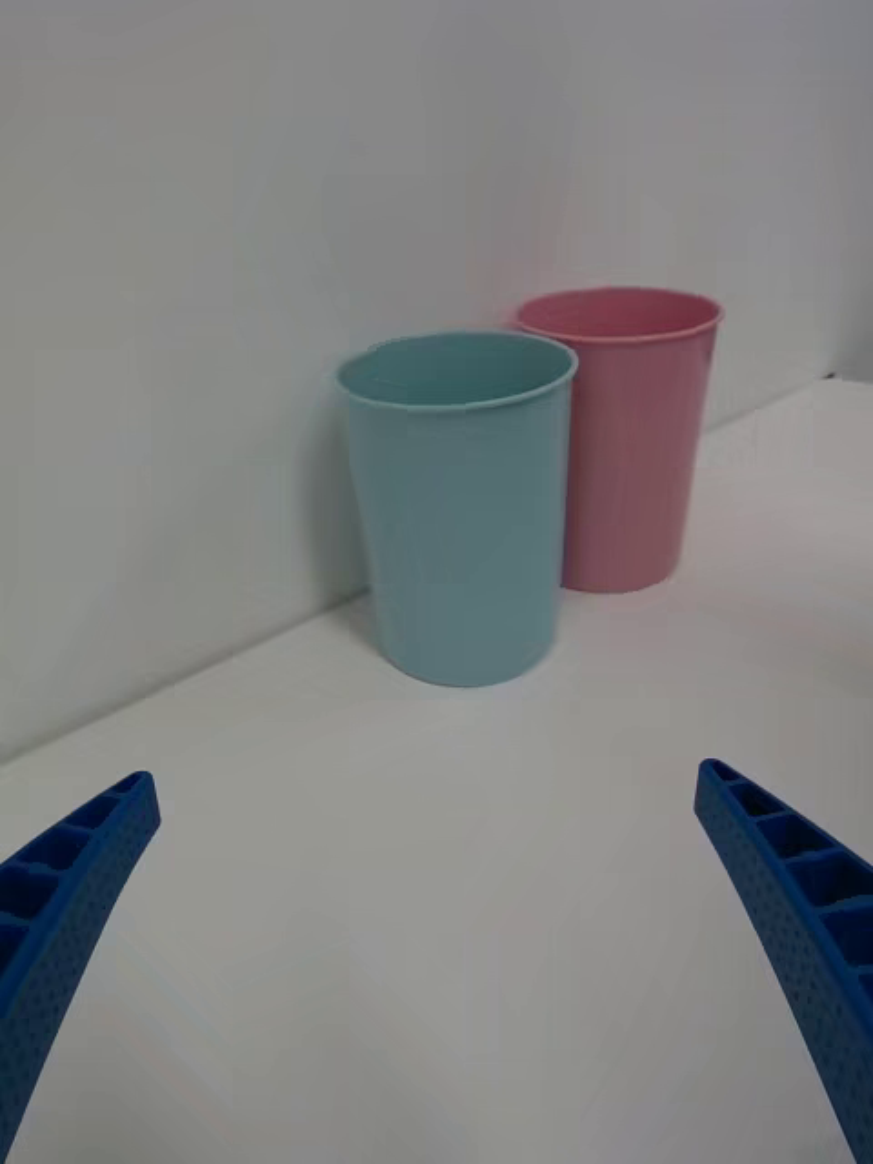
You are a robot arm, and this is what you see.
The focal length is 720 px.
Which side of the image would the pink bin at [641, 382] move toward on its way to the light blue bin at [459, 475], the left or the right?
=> left
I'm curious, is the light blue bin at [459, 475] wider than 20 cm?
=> No.
